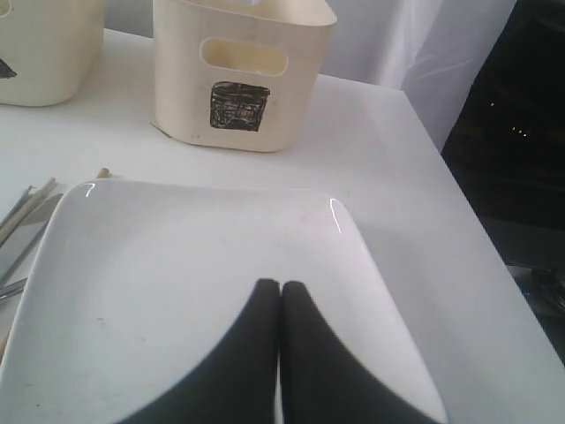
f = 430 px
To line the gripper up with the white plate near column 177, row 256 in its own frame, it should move 7.9cm left and 9.5cm down.
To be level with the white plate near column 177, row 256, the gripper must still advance 20.5cm.
